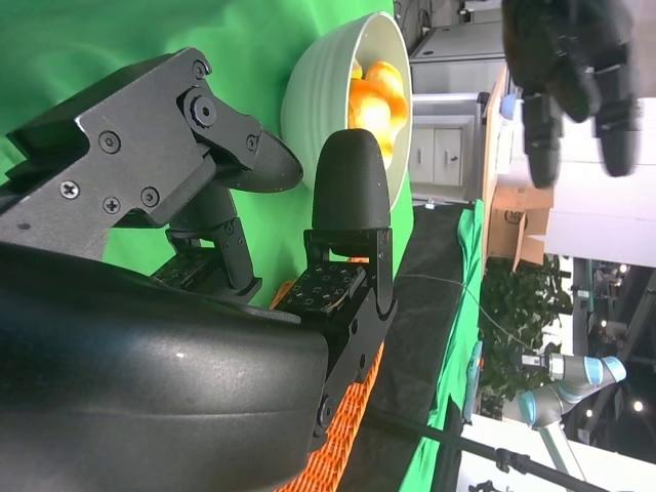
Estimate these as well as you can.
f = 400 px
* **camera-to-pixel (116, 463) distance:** 6.8 cm
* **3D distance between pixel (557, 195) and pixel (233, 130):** 251.2 cm
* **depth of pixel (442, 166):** 213.8 cm
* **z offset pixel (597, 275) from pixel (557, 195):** 303.6 cm
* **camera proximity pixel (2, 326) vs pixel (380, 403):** pixel (2, 326)
